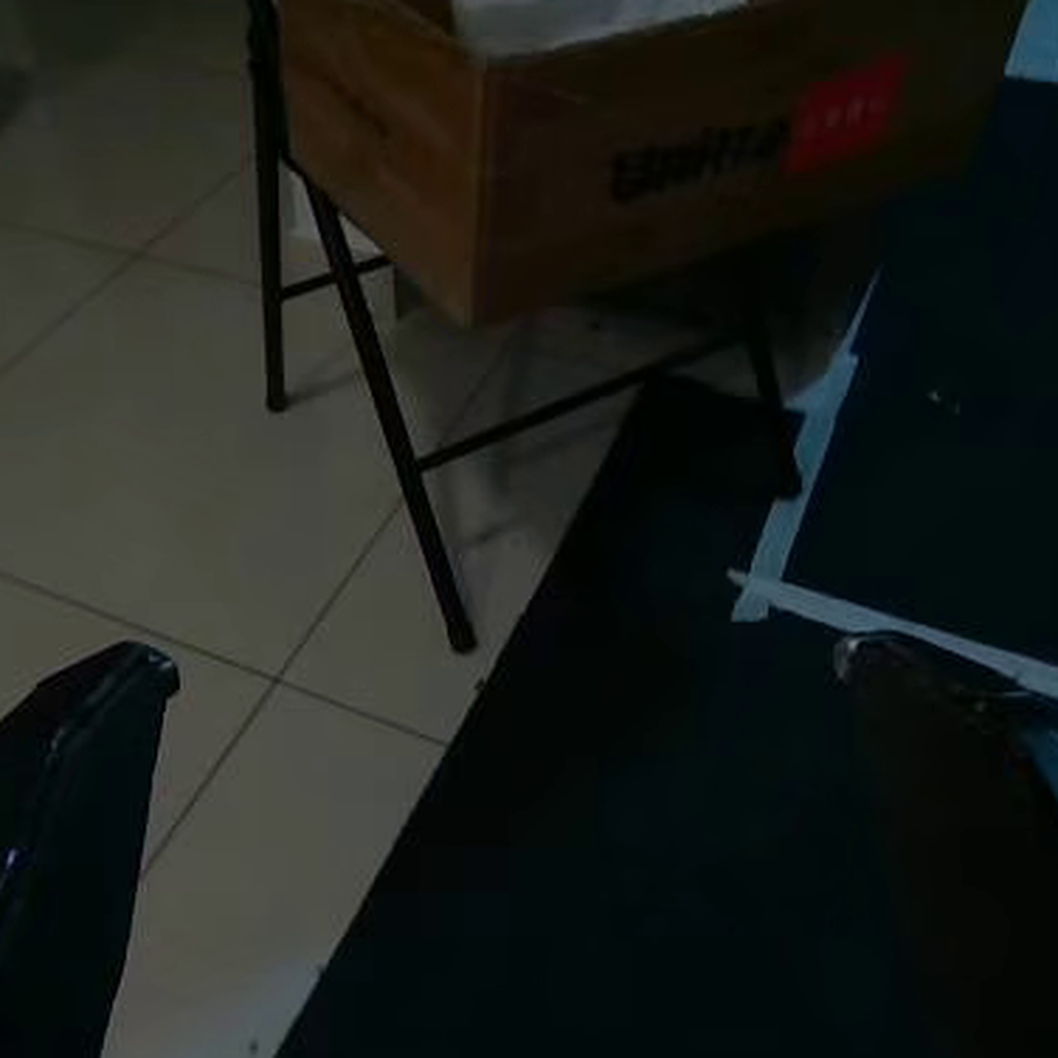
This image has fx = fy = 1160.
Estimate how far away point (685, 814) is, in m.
0.92
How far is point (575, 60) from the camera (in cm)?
64.4
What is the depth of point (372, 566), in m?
1.15
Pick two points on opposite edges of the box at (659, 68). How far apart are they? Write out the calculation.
True size: about 52.3 cm
Endpoints: (288, 120), (1019, 18)
Size in pixels = sqrt((1019 - 288)^2 + (120 - 18)^2) = 738 px
